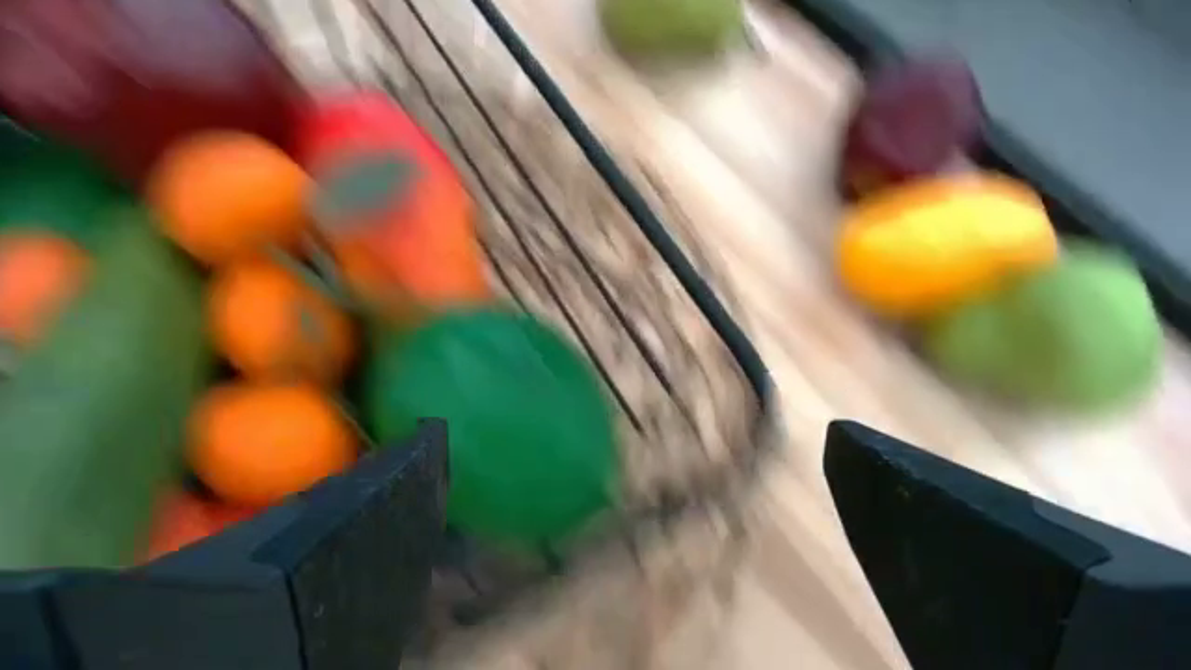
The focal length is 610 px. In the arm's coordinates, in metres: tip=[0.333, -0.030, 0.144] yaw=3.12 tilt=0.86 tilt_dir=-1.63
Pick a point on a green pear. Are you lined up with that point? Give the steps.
Green pear: pixel (1052, 343)
Going straight down, the gripper lands at: (602, 560)
Error right in the picture ≈ 0.184 m
Error up in the picture ≈ 0.080 m
Picture right, in the arm's axes = (cos(yaw), sin(yaw)) = (cos(3.12), sin(3.12)) = (-1.000, 0.022)
Picture up, in the arm's axes = (-sin(yaw), cos(yaw)) = (-0.022, -1.000)
Move = error right × picture right + error up × picture up = 0.184 × (-1.000, 0.022) + 0.080 × (-0.022, -1.000) = (-0.186, -0.076) m
Goal = tip + move = (0.333, -0.030) + (-0.186, -0.076) = (0.147, -0.106) m
Length of the move = √((-0.186)² + (-0.076)²) = 0.201 m
Lined up (within 0.02 m)? 0.201 ≥ 0.02, so no
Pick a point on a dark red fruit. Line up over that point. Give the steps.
Dark red fruit: pixel (916, 121)
Going straight down, the gripper lands at: (602, 560)
Error right in the picture ≈ 0.155 m
Error up in the picture ≈ 0.201 m
Picture right, in the arm's axes = (cos(yaw), sin(yaw)) = (cos(3.12), sin(3.12)) = (-1.000, 0.022)
Picture up, in the arm's axes = (-sin(yaw), cos(yaw)) = (-0.022, -1.000)
Move = error right × picture right + error up × picture up = 0.155 × (-1.000, 0.022) + 0.201 × (-0.022, -1.000) = (-0.159, -0.198) m
Goal = tip + move = (0.333, -0.030) + (-0.159, -0.198) = (0.174, -0.228) m
Length of the move = √((-0.159)² + (-0.198)²) = 0.254 m
Lined up before moving (within 0.02 m)? 0.254 ≥ 0.02, so no
